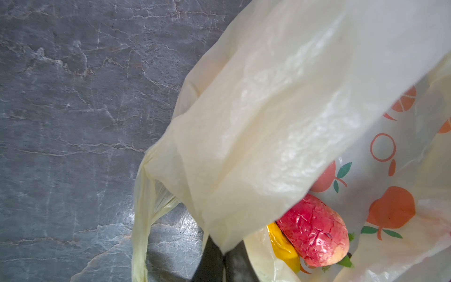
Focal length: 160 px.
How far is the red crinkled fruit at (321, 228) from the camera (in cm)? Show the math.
True span ≈ 4.7 cm
Edge pixels: (295, 249), (338, 215)
Apparent span = √((338 - 295)² + (249 - 215)²) = 55 px
Depth = focal length · true span / apparent span = 160 · 4.7 / 55 = 13.7 cm
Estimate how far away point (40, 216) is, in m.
0.12
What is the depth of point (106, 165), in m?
0.13
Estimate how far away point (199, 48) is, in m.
0.15
